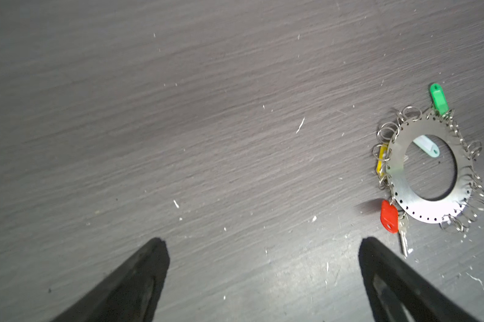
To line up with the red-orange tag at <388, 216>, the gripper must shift right.
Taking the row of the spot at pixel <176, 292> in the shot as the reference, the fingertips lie above it.
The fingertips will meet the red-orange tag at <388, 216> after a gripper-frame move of 0.162 meters to the right, 0.114 meters down and 0.123 meters forward.
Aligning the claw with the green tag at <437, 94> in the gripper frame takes 0.266 meters to the right and 0.000 meters up.
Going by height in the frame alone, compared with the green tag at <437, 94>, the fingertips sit lower.
